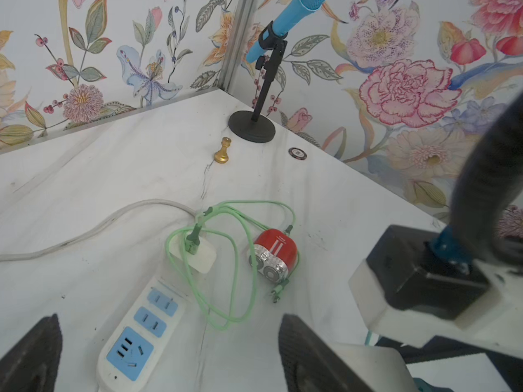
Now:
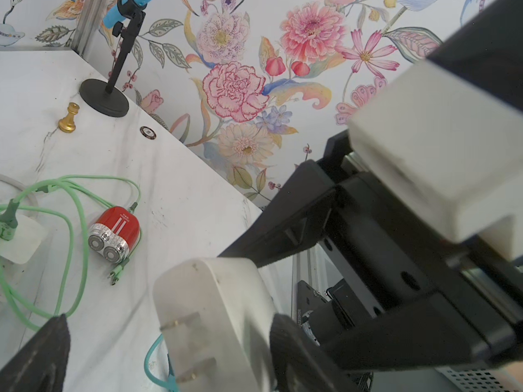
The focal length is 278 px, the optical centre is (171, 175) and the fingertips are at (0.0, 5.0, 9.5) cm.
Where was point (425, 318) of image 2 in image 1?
out of view
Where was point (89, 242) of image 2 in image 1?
[249, 260]
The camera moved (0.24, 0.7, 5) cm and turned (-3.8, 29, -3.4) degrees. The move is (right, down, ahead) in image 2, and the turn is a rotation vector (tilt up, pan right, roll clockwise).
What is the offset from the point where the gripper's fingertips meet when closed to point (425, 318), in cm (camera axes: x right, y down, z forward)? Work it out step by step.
Match in image 1: out of view, so can't triangulate
Estimated depth ≈ 9.4 cm
Right of the camera ≈ 8.6 cm
Down from the camera ≈ 4.5 cm
From the fingertips = (right, down, depth) - fingertips = (8.6, 4.5, 9.4) - (0.0, 5.0, 9.5) = (8.6, -0.5, -0.1) cm
Would the fingertips close on that exact spot? no
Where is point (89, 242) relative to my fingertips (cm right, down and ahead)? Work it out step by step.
Match in image 1: (249, 260)
Lens distortion: small, but non-square pixels can throw off triangulation
Estimated depth ≈ 33.8 cm
Right of the camera ≈ -10.0 cm
Down from the camera ≈ 7.6 cm
From the fingertips = (right, down, depth) - fingertips = (-10.0, 7.6, 33.8) - (0.0, 5.0, 9.5) = (-10.0, 2.6, 24.3) cm
Would the fingertips close on that exact spot? no
